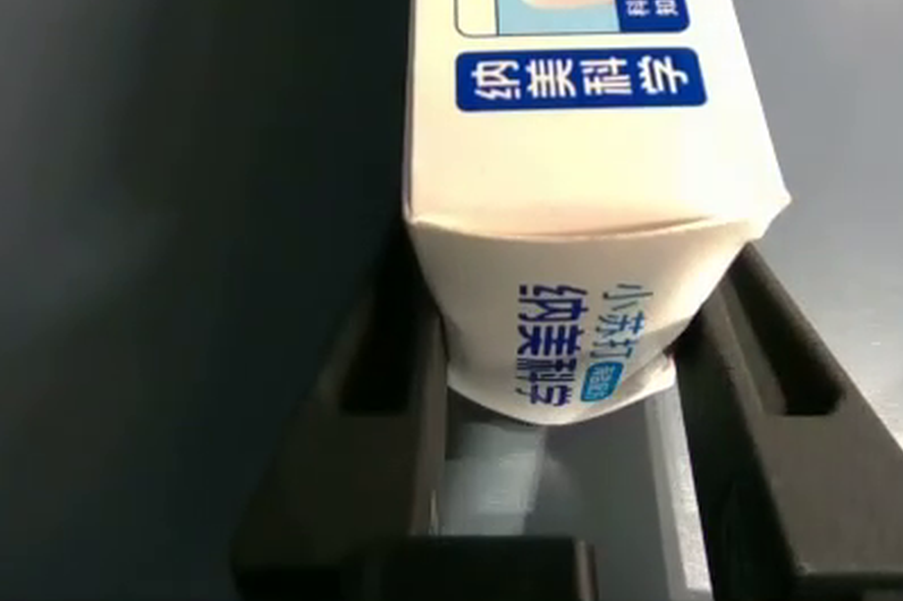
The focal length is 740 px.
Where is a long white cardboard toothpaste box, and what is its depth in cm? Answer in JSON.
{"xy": [593, 184], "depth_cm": 7.7}
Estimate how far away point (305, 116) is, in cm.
17.0
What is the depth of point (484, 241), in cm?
7.6
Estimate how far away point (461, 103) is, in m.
0.08
